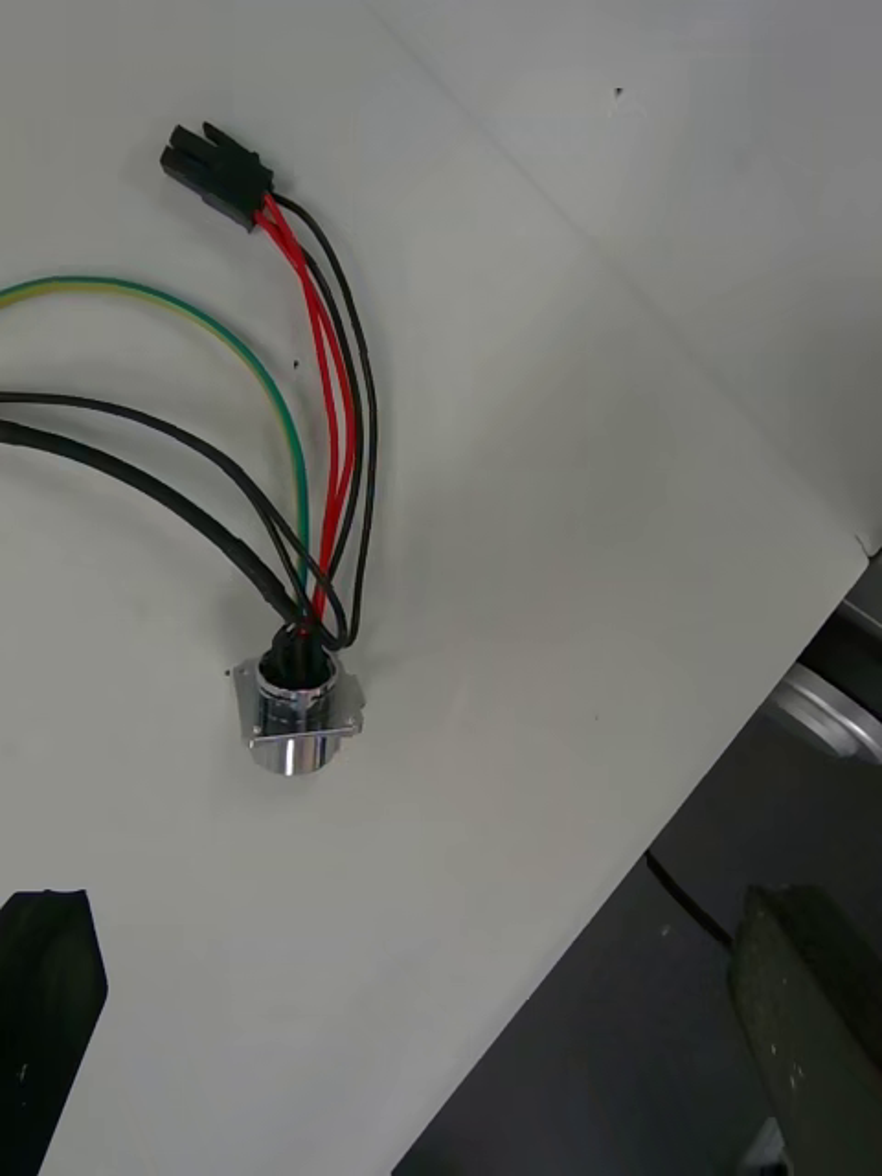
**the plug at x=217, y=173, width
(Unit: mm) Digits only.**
15

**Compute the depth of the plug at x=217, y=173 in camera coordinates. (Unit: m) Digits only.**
0.169

